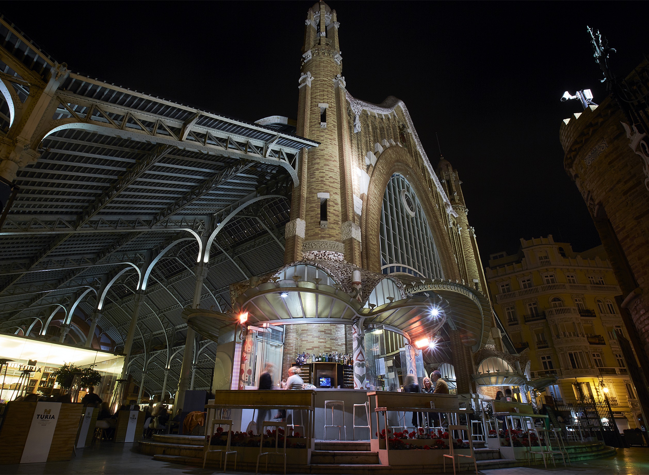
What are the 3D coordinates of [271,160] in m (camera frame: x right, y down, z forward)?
(-2.58, -3.73, 17.84)

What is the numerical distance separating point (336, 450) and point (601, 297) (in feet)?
135

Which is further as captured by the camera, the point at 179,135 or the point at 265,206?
the point at 265,206

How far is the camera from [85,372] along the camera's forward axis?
1559 centimetres

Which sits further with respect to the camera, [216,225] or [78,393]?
[216,225]

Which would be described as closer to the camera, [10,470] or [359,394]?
[10,470]

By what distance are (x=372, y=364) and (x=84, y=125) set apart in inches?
517

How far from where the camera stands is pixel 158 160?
16516 millimetres

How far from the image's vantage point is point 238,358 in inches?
492

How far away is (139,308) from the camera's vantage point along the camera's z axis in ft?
85.8

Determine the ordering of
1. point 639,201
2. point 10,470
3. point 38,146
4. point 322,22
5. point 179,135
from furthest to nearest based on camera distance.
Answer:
point 322,22 → point 179,135 → point 38,146 → point 639,201 → point 10,470

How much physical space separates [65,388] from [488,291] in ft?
132

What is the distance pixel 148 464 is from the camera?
299 inches

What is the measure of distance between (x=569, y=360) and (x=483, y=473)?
3385 cm

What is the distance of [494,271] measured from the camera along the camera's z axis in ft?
144

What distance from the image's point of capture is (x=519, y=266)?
41781 mm

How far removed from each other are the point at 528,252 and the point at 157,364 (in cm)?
4516

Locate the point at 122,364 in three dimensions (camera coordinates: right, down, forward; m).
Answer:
(-11.78, 7.41, 21.38)

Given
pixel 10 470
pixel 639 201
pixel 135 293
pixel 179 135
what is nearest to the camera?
pixel 10 470

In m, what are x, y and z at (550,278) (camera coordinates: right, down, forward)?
(24.03, 4.37, 39.06)

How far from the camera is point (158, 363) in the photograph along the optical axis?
44156mm

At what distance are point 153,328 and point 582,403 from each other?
39518mm

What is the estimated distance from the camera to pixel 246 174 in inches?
840
